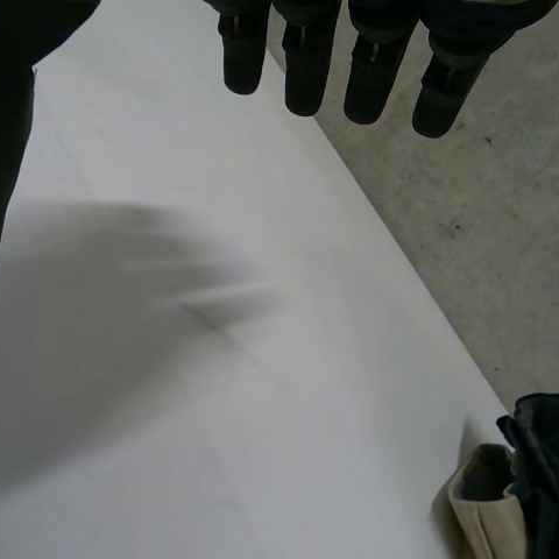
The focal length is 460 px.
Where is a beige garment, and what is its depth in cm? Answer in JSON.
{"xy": [485, 506], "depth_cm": 25.1}
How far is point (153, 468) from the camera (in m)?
0.161
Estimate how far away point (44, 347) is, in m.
0.157
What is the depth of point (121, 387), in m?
0.170
